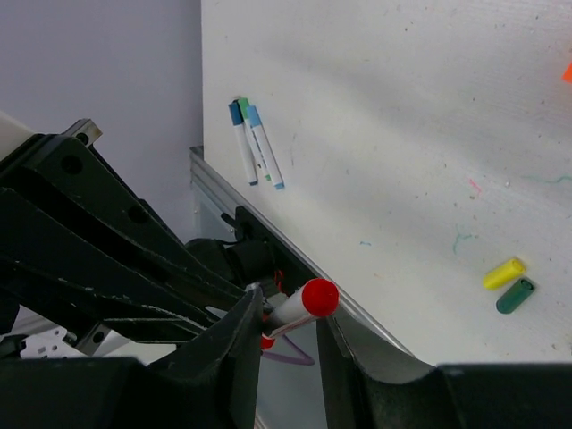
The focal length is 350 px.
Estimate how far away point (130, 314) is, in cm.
15.0
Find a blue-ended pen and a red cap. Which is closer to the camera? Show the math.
Blue-ended pen: at (235, 111), depth ≈ 50.5 cm
Red cap: at (320, 295), depth ≈ 10.2 cm
Comparison: 10.2 < 50.5
Answer: red cap
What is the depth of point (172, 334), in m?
0.163
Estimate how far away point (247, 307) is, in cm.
11.9
